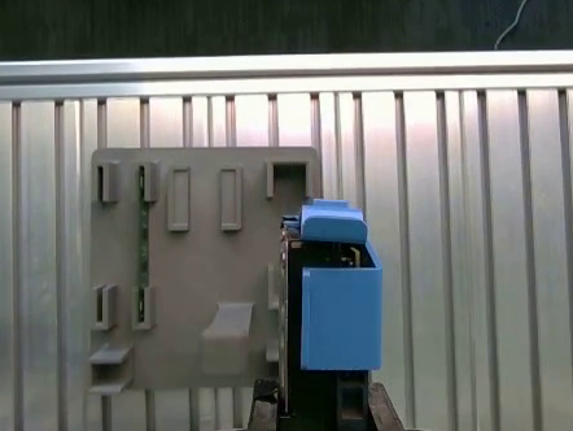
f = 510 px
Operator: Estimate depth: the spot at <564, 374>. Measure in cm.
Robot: Roughly 48.4cm.
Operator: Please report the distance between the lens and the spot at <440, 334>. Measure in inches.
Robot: 18.9in or so.
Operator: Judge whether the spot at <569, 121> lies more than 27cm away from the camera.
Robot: yes
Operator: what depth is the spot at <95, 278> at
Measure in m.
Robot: I'd say 0.461m.
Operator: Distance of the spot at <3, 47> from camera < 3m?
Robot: yes
